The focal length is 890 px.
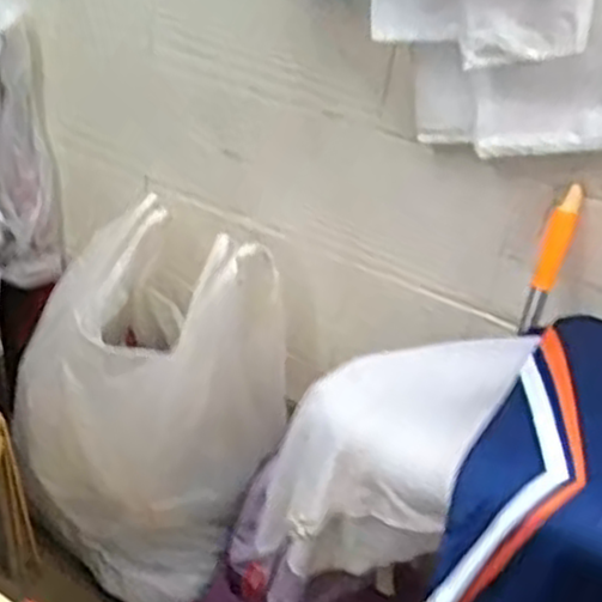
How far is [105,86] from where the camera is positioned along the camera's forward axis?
1.477 m

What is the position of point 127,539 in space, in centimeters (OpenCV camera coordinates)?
(-27.8, 38.5, 138.5)

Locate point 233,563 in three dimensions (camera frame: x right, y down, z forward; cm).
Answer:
(-10.4, 41.3, 136.9)

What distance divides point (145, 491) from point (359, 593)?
362 millimetres

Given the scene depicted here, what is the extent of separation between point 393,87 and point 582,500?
62.5 centimetres

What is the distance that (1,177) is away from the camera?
1635mm

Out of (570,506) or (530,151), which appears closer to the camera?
(570,506)

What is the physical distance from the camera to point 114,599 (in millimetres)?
1462

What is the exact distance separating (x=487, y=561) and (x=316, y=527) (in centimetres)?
24.8

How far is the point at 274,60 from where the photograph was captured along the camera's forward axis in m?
1.321

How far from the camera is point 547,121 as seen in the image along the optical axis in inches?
43.91

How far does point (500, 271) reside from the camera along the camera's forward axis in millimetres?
1310

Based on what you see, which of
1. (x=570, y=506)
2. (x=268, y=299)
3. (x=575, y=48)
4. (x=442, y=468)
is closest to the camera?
(x=570, y=506)

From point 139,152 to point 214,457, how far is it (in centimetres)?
53.2

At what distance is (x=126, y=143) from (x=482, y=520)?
0.967 metres

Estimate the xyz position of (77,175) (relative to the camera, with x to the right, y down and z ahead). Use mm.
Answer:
(-409, -229, 1610)

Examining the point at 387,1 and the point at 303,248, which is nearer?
the point at 387,1

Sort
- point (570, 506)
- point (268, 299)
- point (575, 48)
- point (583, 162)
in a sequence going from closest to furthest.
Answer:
1. point (570, 506)
2. point (575, 48)
3. point (583, 162)
4. point (268, 299)

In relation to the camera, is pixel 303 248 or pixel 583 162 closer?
pixel 583 162

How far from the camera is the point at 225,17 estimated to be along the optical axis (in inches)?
52.24

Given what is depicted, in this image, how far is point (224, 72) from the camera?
1.363 metres

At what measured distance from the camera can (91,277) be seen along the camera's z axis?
1.492 meters

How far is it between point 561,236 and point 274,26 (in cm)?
48.4
